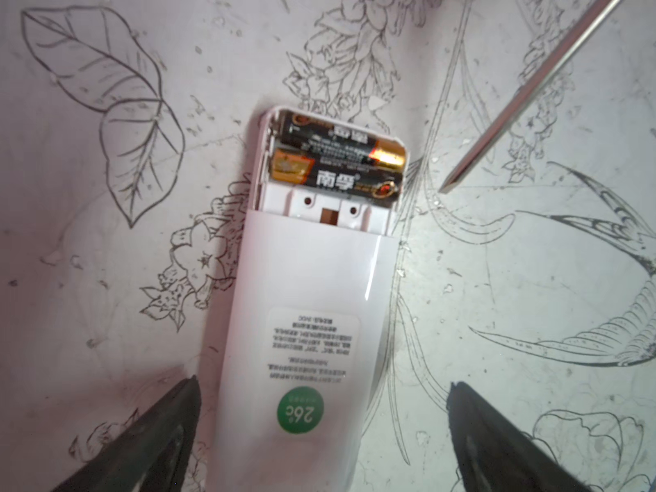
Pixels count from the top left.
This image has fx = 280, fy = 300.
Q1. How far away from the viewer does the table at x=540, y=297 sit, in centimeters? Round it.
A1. It's about 13cm away.

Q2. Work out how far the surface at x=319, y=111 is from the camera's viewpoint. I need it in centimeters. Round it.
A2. Around 10cm.

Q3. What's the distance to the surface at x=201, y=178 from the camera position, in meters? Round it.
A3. The camera is 0.10m from the surface at x=201, y=178.

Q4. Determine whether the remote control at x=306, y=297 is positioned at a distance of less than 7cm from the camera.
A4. No

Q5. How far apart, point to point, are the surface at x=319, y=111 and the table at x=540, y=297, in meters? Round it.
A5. ~0.13m

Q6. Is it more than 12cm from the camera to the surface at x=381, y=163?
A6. No

